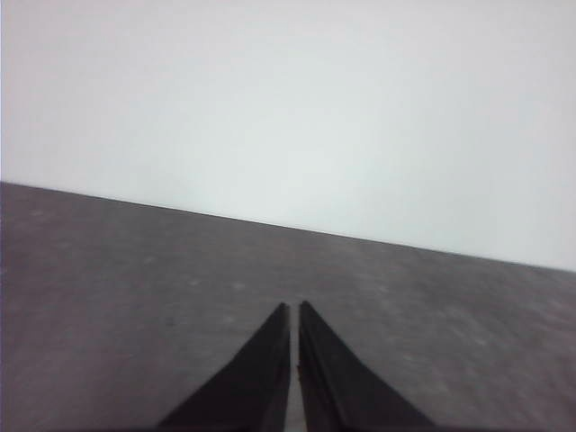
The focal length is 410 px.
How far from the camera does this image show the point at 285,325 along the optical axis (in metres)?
0.109

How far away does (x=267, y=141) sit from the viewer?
725 mm

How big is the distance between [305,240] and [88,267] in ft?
1.273

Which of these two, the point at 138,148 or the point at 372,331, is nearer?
the point at 372,331

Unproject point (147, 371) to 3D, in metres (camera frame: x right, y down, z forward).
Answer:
(-0.162, 0.170, 0.451)

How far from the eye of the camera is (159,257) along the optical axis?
2.053 feet

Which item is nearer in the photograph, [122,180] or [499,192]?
[122,180]

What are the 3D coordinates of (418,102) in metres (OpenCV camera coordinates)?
(0.227, -0.209, 0.750)

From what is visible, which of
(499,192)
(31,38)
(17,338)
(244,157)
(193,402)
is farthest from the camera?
(499,192)

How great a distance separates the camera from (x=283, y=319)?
0.111 m

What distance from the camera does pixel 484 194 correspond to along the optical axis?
88.5 cm

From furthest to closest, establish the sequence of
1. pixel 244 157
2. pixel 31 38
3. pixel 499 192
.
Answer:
pixel 499 192 → pixel 244 157 → pixel 31 38

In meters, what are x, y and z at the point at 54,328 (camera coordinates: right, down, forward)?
(-0.271, 0.127, 0.463)

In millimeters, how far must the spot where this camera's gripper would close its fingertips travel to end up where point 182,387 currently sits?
380

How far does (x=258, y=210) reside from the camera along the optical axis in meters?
0.791

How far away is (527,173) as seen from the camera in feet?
2.880

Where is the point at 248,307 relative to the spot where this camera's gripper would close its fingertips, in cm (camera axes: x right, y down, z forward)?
(-6.7, 10.2, 46.7)

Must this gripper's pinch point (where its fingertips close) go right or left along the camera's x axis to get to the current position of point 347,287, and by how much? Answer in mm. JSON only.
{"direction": "right", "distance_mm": 91}

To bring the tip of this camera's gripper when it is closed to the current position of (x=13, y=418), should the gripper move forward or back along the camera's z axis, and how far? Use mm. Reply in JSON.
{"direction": "forward", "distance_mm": 244}

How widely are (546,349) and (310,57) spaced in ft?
2.139

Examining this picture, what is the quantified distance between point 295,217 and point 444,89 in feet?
1.193

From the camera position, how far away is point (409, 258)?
869mm

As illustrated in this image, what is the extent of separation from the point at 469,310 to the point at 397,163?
1.011ft

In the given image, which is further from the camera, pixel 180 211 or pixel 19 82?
pixel 180 211

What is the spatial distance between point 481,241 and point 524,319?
215 mm

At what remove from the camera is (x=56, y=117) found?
638mm

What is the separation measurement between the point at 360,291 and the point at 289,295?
14.1 centimetres
